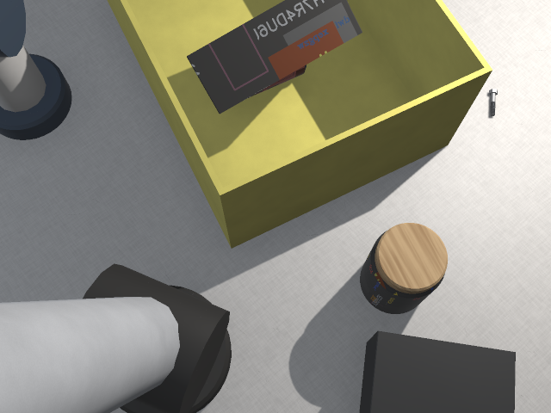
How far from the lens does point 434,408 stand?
1.938 ft

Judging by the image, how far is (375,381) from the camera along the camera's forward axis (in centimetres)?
59.9

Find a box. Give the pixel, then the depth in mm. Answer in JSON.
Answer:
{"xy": [271, 48], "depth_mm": 637}

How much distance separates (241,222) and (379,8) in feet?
1.09

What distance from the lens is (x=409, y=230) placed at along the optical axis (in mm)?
623

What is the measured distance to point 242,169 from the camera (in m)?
0.76

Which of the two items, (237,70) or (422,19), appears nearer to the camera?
(237,70)

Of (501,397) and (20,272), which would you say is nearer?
(501,397)

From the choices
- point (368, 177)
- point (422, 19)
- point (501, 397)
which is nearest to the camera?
point (501, 397)

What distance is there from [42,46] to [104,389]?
1.973 ft

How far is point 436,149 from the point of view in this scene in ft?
2.53

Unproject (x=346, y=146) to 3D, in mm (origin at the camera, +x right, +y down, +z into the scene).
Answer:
(70, -59, 615)

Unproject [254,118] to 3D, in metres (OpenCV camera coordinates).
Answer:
(-0.027, -0.112, 0.788)

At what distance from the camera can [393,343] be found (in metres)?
0.61

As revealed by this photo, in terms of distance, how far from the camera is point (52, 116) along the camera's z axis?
29.87 inches

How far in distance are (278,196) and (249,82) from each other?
122mm

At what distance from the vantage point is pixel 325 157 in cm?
61.2

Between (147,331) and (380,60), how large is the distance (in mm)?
517
